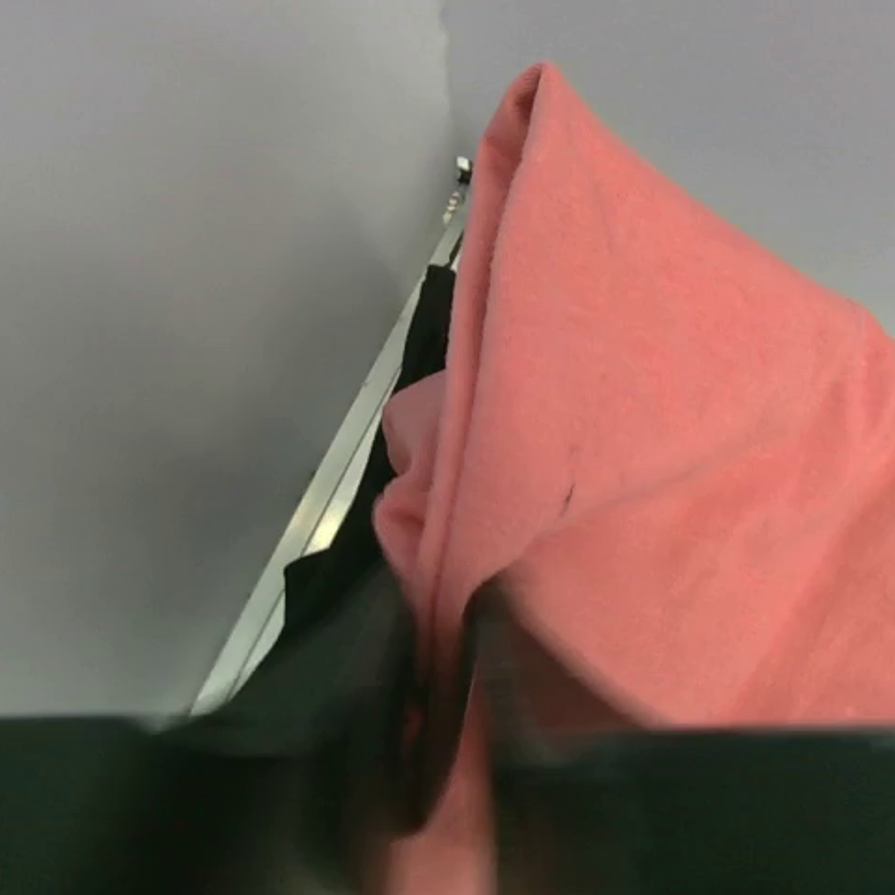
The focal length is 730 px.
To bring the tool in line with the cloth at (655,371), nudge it right.
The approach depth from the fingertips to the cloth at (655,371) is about 1 in.
